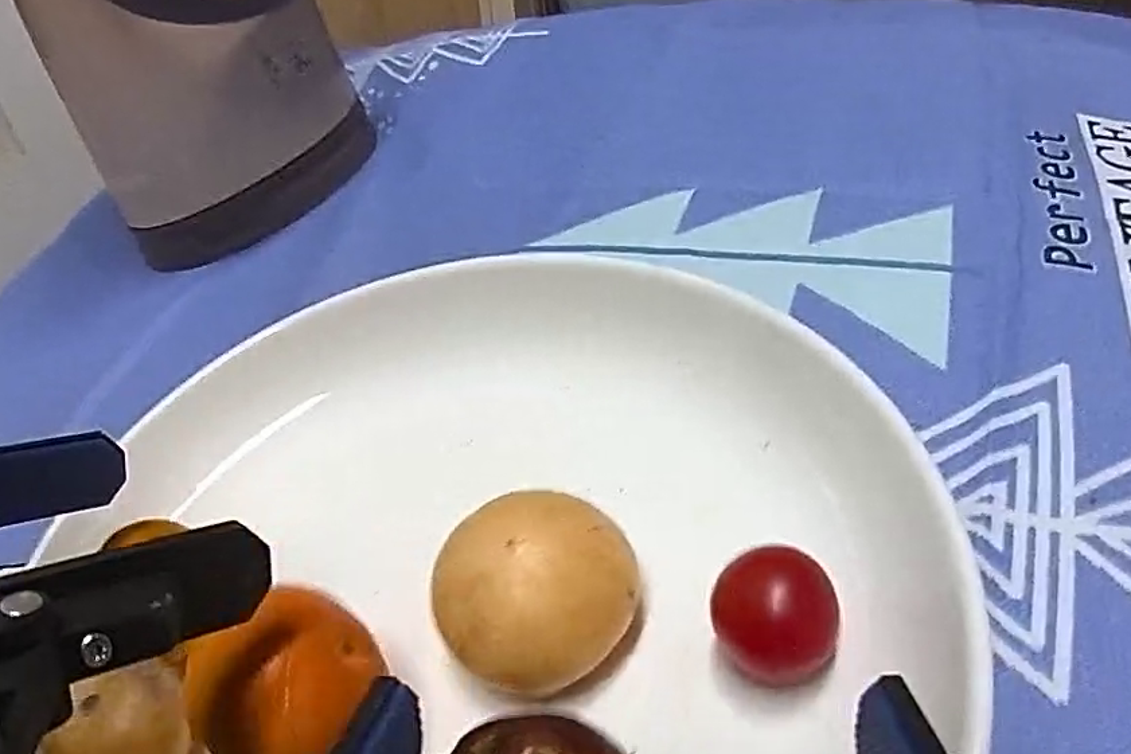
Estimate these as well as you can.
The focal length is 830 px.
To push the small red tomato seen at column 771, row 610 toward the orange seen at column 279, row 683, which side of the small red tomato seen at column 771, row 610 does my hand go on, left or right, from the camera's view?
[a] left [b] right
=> [b]
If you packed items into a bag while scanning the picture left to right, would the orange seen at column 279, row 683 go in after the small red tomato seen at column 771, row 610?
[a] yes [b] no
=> [b]
